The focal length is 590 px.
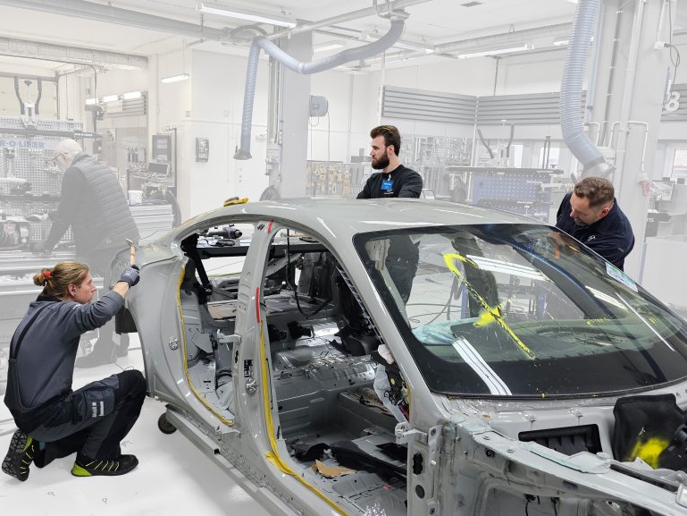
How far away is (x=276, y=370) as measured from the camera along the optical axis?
316 centimetres

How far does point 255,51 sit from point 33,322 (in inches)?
230

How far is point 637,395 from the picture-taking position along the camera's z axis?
184cm

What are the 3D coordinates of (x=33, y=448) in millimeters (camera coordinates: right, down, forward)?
(-1607, 987, 2948)

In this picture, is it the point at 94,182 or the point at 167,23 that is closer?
the point at 94,182

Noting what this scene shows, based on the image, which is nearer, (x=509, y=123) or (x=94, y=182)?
(x=94, y=182)

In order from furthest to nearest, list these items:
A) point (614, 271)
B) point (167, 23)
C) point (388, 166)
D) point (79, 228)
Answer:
1. point (167, 23)
2. point (79, 228)
3. point (388, 166)
4. point (614, 271)

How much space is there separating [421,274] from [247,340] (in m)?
0.76

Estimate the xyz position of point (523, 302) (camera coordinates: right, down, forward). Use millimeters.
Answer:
(674, 168, 2274)

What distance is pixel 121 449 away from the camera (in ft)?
10.6

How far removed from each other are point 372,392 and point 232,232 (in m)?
1.52

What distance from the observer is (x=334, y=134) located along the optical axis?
1284cm

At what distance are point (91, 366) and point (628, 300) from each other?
3935 millimetres

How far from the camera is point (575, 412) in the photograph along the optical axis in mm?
1741

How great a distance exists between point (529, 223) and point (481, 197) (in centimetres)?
566

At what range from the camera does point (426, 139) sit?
30.9 feet

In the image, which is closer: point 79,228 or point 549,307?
point 549,307

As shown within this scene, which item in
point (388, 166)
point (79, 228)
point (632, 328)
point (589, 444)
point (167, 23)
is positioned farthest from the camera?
point (167, 23)

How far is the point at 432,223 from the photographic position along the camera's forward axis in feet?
7.80

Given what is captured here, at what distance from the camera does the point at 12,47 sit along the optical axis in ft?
29.2

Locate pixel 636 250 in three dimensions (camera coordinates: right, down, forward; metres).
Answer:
(2.65, -0.07, 5.55)

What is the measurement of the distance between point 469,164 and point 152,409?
7476 millimetres

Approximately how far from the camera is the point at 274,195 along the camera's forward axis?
322 inches
